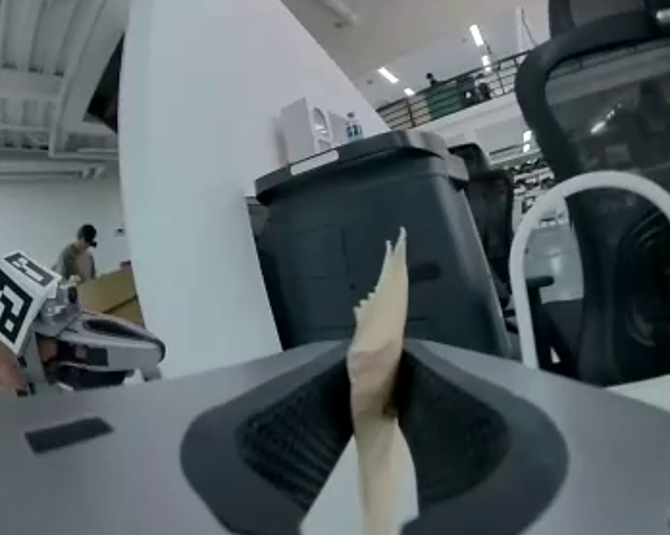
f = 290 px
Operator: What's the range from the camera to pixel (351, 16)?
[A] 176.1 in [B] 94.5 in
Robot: [A] 176.1 in
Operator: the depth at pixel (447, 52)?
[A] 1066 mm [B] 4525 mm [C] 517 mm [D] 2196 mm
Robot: [B] 4525 mm
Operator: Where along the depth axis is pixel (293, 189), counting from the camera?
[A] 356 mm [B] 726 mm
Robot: [B] 726 mm
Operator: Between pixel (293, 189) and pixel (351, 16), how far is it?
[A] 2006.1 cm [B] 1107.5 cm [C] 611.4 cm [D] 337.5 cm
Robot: [C] 611.4 cm
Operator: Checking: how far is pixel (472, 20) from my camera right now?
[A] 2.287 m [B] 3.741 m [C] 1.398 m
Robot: [B] 3.741 m
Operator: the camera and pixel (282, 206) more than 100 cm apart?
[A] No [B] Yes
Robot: [A] No
